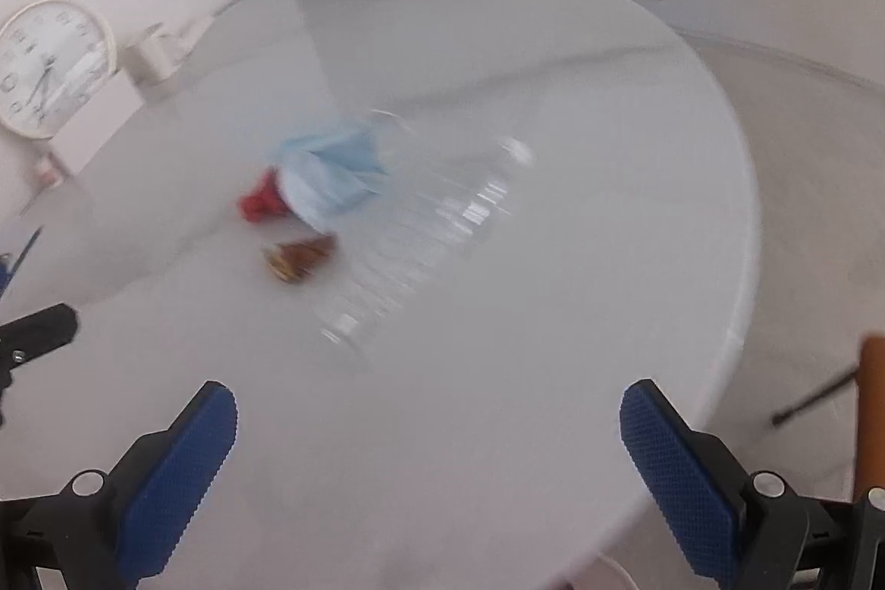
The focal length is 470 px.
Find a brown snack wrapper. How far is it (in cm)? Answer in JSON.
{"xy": [300, 256], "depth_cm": 39.0}
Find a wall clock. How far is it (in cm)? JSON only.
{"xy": [50, 67], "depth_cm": 56.5}
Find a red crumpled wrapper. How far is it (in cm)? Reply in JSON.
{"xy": [260, 203], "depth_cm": 43.3}
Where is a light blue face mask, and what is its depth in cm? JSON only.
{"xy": [331, 177], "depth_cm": 40.7}
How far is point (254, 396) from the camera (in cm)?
33.1
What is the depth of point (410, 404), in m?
0.308
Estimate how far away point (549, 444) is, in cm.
27.4
